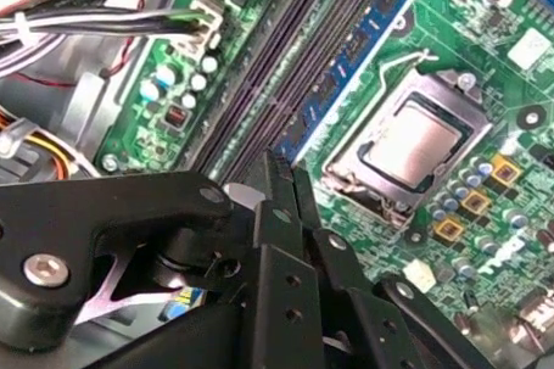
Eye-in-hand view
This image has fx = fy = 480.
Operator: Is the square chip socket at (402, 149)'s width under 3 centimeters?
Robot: no
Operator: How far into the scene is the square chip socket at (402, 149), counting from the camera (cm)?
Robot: 21.3 centimeters
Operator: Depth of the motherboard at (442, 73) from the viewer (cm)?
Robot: 19.7 centimeters
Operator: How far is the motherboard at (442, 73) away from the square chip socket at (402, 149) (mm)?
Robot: 35 millimeters
